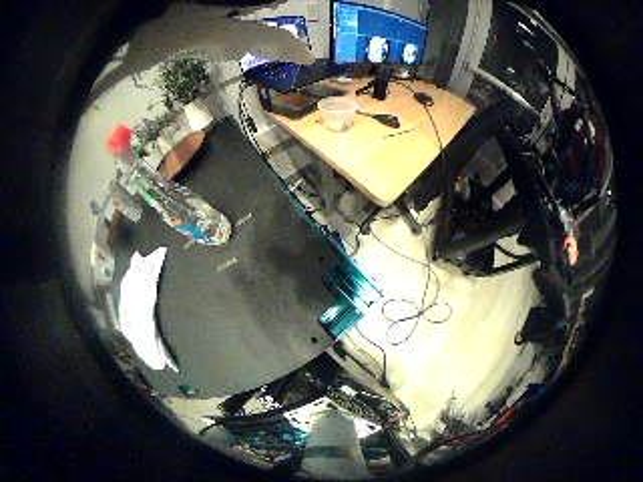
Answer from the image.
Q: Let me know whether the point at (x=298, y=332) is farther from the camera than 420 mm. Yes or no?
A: no
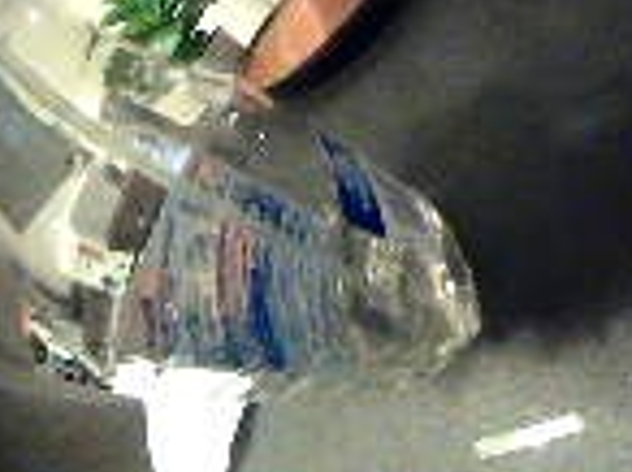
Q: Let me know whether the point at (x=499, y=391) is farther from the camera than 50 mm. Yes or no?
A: yes
